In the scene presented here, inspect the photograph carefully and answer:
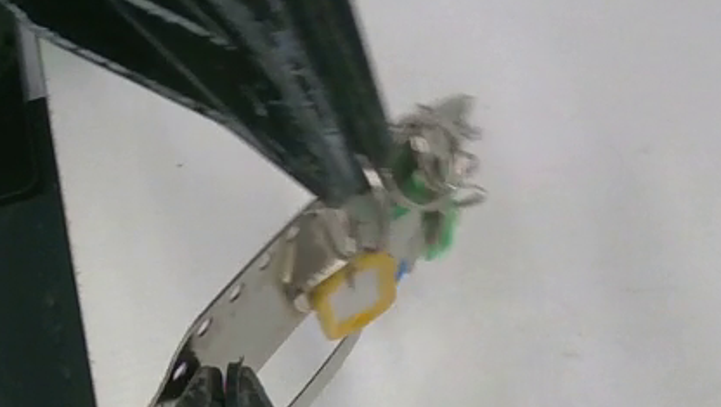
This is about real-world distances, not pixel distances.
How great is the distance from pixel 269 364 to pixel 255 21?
26.1 cm

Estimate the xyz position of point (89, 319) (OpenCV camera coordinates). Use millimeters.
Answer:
(-139, 59, 365)

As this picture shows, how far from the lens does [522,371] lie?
362 mm

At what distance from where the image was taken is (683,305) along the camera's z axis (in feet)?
1.246

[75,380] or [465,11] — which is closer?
[75,380]

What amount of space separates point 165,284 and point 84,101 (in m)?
0.128

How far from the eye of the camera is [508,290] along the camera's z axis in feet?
1.247

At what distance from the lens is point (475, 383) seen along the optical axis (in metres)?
0.358

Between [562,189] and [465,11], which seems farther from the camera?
[465,11]

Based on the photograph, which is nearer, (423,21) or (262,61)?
(262,61)

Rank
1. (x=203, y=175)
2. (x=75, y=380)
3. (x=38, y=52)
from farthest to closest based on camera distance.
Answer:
(x=38, y=52) → (x=203, y=175) → (x=75, y=380)

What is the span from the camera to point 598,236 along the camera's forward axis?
395 mm

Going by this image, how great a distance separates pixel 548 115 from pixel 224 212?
17.9 cm

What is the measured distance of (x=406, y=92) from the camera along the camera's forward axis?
0.430 metres

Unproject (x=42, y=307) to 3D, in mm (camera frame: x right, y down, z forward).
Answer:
(-166, 53, 367)

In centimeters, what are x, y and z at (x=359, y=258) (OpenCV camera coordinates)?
(-0.1, 1.2, 16.2)

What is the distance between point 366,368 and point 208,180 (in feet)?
0.433

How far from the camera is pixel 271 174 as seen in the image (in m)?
0.405

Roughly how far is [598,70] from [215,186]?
21.5 centimetres

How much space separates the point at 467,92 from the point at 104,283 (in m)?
0.220

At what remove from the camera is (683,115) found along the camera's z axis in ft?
1.401

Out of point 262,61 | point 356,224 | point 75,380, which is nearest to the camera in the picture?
point 262,61

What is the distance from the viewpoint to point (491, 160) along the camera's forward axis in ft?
1.354
